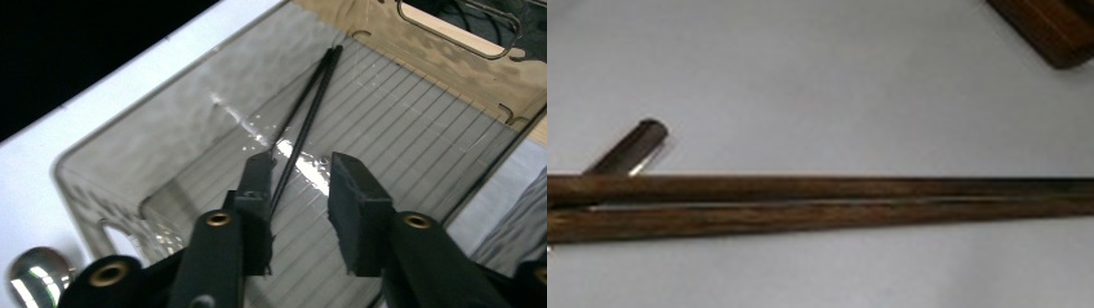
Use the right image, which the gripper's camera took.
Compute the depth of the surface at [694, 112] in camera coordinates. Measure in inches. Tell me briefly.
From where the picture was taken, the surface at [694, 112] is about 7.4 inches away.
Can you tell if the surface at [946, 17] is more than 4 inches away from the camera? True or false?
True
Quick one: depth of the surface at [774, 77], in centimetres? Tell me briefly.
Relative to the camera, the surface at [774, 77] sits at a depth of 20.2 centimetres.
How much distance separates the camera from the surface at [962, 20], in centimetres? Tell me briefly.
The distance from the camera to the surface at [962, 20] is 23.6 centimetres.
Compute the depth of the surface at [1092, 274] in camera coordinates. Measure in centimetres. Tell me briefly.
From the lens, the surface at [1092, 274] is about 17.3 centimetres away.
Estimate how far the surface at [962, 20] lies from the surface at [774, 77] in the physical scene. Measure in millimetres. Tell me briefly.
Going straight from the surface at [774, 77] to the surface at [962, 20] covers 74 millimetres.
